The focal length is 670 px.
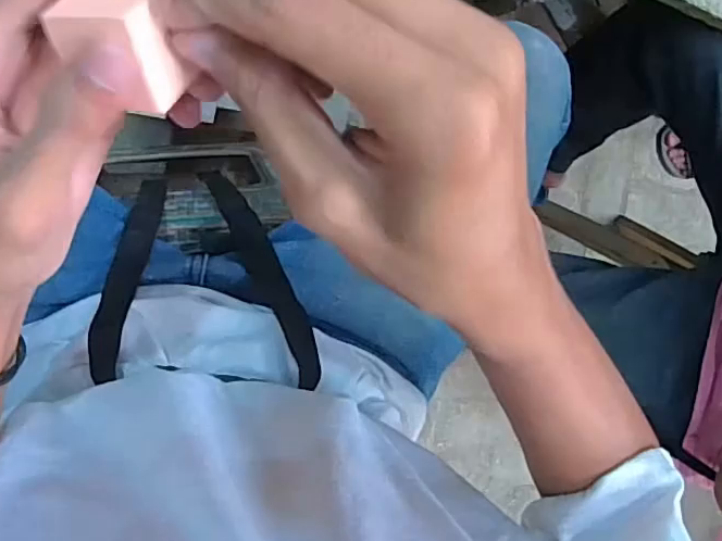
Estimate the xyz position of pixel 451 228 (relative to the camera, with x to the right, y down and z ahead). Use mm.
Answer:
(21, -10, 158)

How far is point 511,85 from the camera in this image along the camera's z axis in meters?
0.147

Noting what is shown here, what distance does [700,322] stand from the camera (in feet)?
2.242

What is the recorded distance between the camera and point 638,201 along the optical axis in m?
1.263

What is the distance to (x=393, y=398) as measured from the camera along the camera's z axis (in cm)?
46.0

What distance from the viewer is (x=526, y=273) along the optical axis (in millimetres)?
193

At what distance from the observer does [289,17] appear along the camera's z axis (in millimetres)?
129

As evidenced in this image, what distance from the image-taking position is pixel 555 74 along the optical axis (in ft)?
1.647

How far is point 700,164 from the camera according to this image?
0.693 meters

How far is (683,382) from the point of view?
2.096 ft
